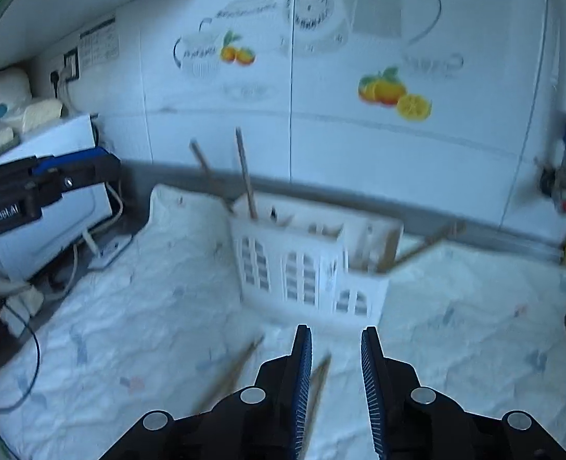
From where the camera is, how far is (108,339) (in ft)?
1.271

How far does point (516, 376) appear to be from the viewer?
0.955 feet

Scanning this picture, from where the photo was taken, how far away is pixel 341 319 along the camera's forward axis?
368 mm

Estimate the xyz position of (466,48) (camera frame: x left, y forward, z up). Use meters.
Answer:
(-0.214, 0.301, 0.233)

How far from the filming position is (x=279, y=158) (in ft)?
1.671

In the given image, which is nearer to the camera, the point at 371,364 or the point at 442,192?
the point at 371,364

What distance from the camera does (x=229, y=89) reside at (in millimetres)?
484

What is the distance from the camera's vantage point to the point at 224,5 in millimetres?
410

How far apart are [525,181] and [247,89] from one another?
1.416 ft

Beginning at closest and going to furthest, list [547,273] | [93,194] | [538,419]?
[538,419], [547,273], [93,194]

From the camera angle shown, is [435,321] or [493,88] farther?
[435,321]

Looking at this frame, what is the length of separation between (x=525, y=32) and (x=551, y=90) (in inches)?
3.25

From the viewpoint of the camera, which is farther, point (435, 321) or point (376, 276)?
point (435, 321)

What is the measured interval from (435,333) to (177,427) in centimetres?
39.1

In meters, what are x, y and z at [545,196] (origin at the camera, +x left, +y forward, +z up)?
(-0.353, 0.327, 0.055)

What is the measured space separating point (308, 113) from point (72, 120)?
18.90 inches

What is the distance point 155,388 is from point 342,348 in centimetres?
23.6

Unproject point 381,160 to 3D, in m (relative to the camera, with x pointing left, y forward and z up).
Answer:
(-0.137, 0.432, 0.101)

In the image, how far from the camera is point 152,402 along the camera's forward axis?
310mm

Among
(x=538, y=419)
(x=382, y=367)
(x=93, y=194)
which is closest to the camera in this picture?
(x=382, y=367)

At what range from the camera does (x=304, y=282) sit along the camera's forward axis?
14.17 inches

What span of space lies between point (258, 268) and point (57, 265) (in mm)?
477

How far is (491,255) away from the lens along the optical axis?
0.377 m
